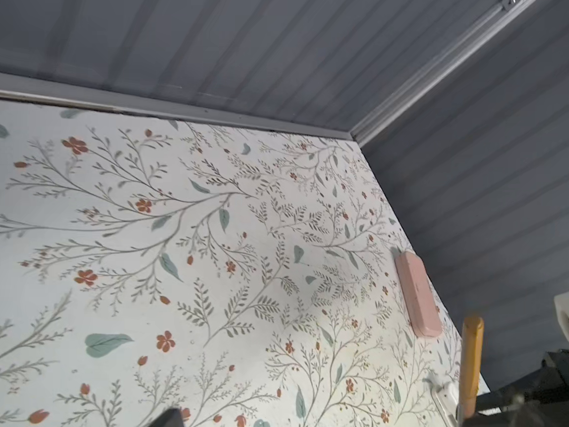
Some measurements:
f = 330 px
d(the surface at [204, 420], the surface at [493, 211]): 681mm
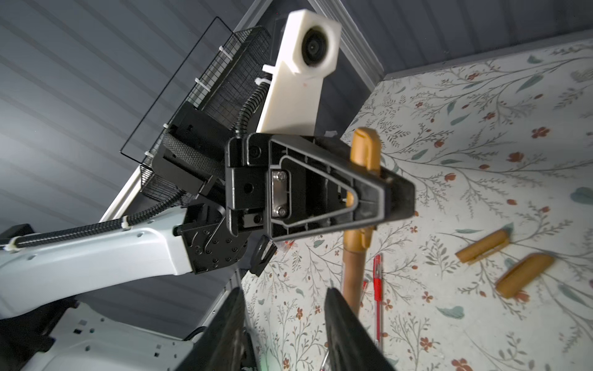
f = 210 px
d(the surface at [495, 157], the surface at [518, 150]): 23mm
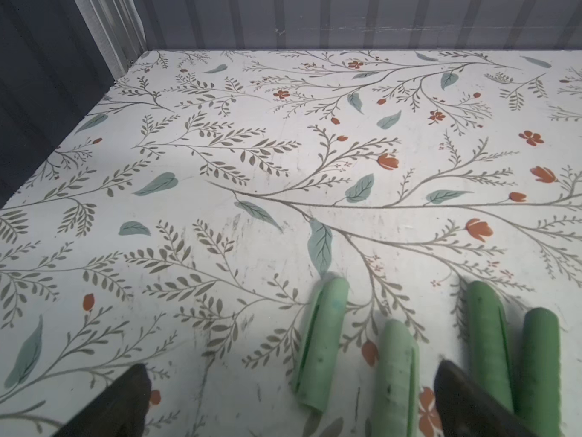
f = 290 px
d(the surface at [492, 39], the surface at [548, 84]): 118mm
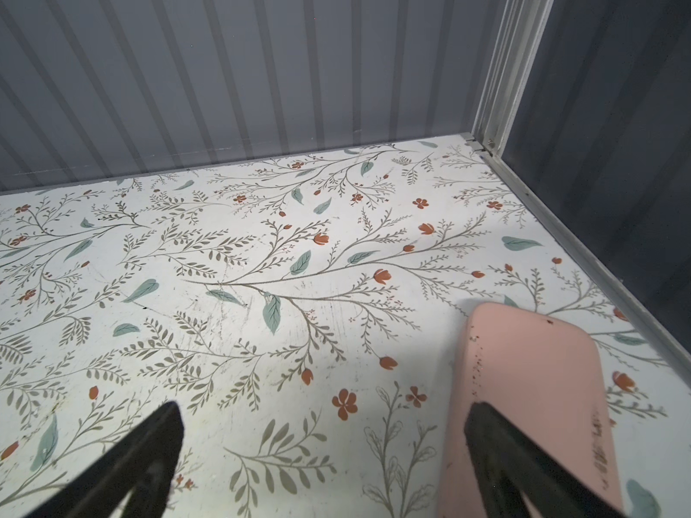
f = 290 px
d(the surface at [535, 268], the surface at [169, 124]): 472mm
